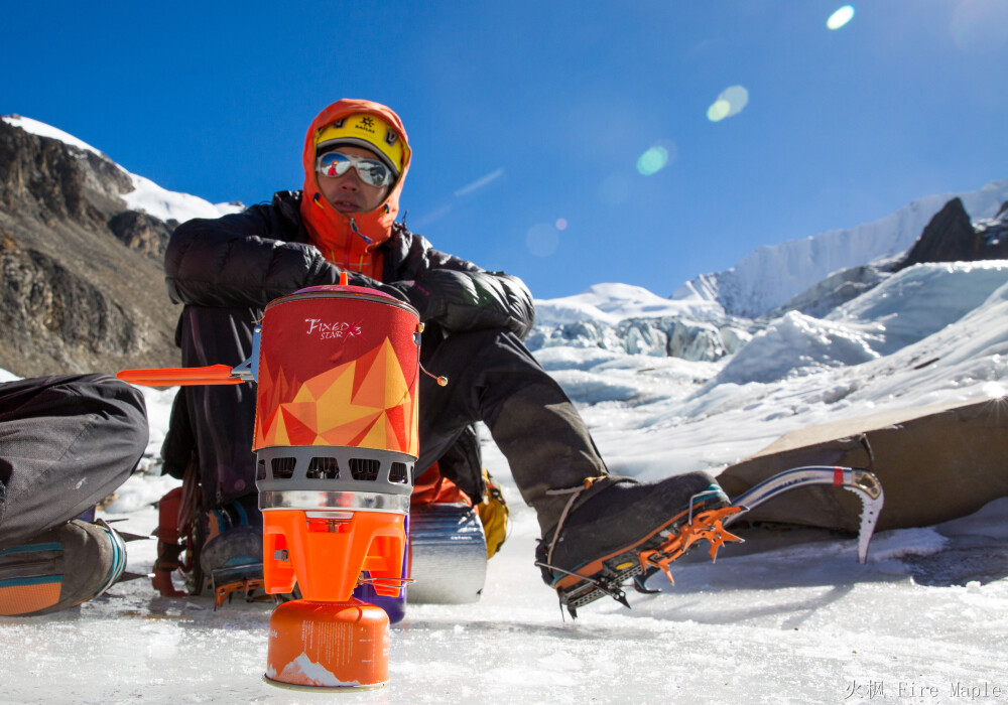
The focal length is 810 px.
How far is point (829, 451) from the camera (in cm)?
186.8
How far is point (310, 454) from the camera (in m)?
0.770
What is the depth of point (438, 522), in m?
1.541
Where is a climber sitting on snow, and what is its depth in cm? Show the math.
Location: (448, 349)
Endpoints: (190, 221), (657, 531)
Span in the image = √((657 - 190)² + (531 - 221)²) = 561 px
True span ≈ 95.1 cm
Distance from the camera = focal length · true span / span in the image = 810 · 95.1 / 561 = 137.3 cm
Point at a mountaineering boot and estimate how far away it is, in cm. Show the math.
Location: (620, 535)
Endpoints: (543, 579), (711, 476)
Span in the image = √((711 - 543)² + (579 - 476)²) = 197 px
True span ≈ 27.7 cm
Distance from the camera = focal length · true span / span in the image = 810 · 27.7 / 197 = 113.9 cm
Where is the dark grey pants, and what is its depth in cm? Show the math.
Location: (443, 412)
Endpoints: (179, 397), (585, 427)
Span in the image = √((585 - 179)² + (427 - 397)²) = 407 px
True span ≈ 68.6 cm
Distance from the camera = focal length · true span / span in the image = 810 · 68.6 / 407 = 136.5 cm
